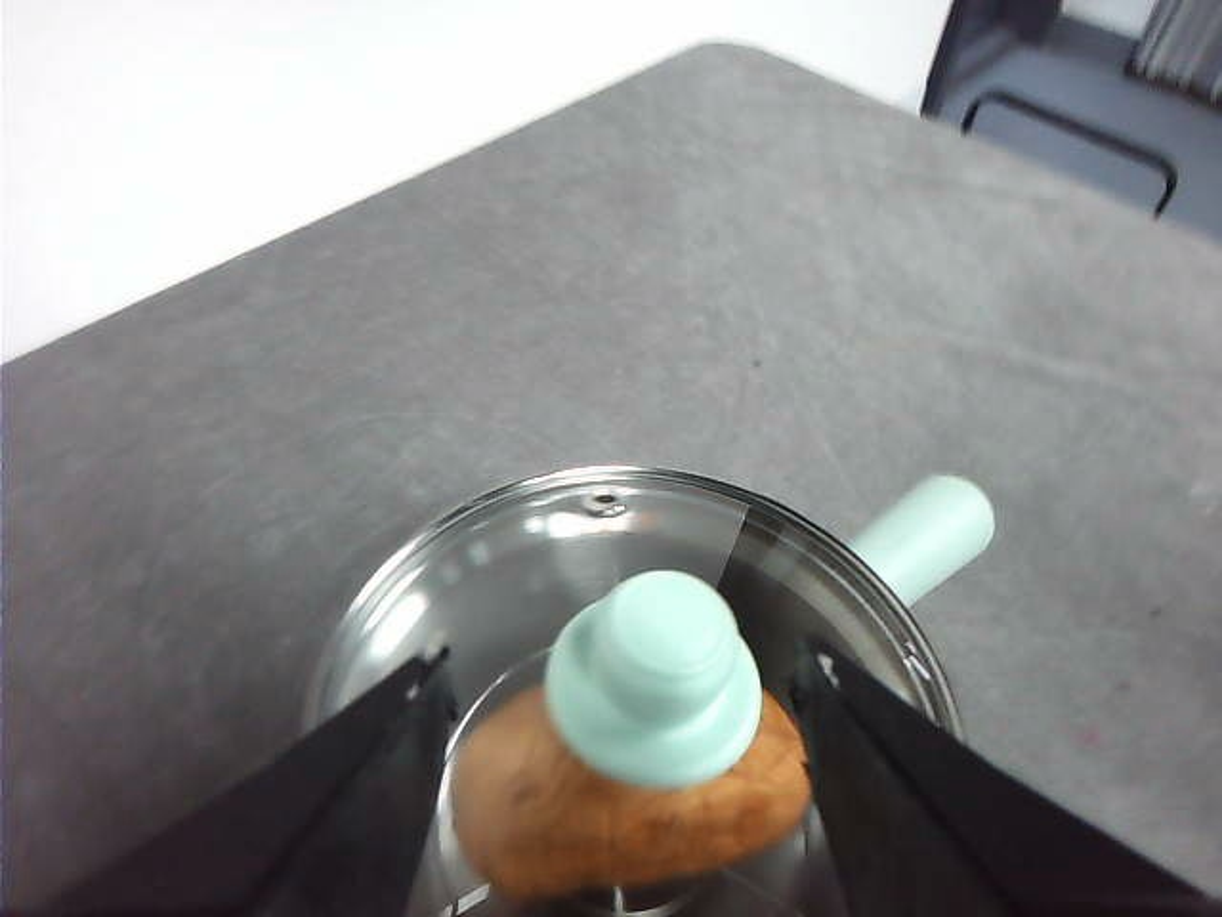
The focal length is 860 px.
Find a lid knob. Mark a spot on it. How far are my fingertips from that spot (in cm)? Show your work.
Where the fingertips would meet: pixel (632, 668), depth ≈ 12.3 cm
Lid knob: pixel (653, 677), depth ≈ 17.9 cm
Forward = object depth - fingertip depth = 17.9 - 12.3 = 5.6 cm
Right of the fingertips ≈ 0.5 cm
Down from the fingertips ≈ 1.5 cm
Straight-line distance = √(forward² + right² + down²) = √(5.6² + 0.5² + 1.5²) = 5.8 cm
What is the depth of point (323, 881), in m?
0.08
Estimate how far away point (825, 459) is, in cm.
48.1
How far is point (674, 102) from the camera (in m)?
0.73
